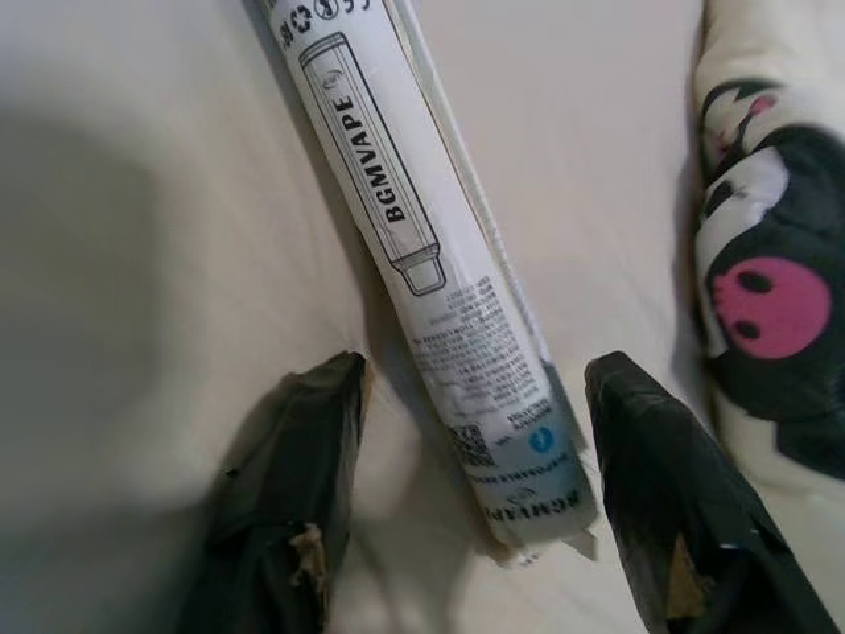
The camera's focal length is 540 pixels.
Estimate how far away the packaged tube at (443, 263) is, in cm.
10.1
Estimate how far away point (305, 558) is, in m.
0.065
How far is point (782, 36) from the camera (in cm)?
24.6
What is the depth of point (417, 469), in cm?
11.2
